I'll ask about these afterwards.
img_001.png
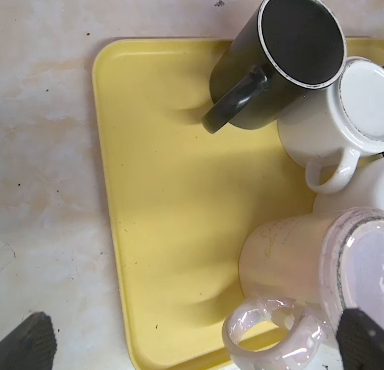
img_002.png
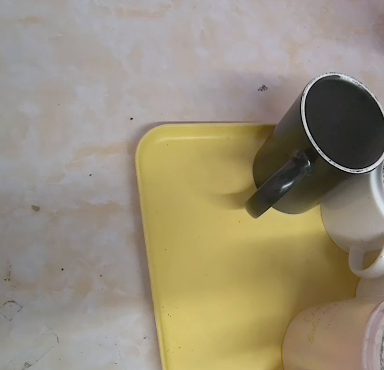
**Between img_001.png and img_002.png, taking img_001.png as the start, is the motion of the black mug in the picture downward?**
yes

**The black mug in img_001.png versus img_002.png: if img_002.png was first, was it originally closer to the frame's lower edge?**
yes

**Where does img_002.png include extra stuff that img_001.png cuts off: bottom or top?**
top

